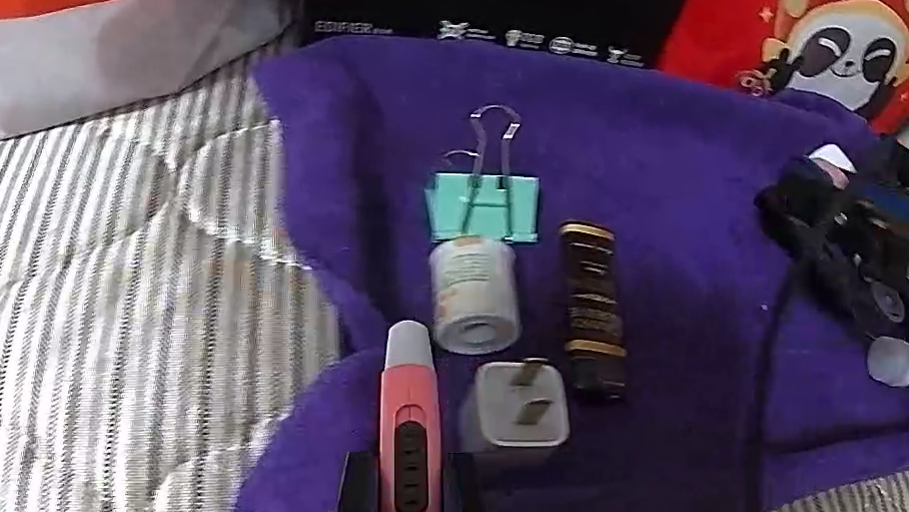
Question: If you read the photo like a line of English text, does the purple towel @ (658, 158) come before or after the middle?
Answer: After.

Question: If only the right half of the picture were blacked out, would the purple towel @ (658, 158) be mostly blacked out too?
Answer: Yes.

